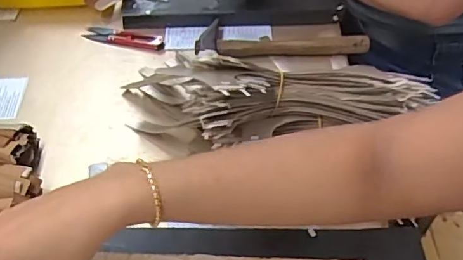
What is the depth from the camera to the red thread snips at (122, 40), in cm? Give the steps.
Opposite edges: (82, 34), (164, 47)
Physical size across the line of sight ≈ 11.5 cm
Size in the image = √((164 - 82)² + (47 - 34)²) = 83 px
Focal length ≈ 490 px
Distance from the camera = focal length × physical size / size in the image = 490 × 11.5 / 83 = 67.9 cm
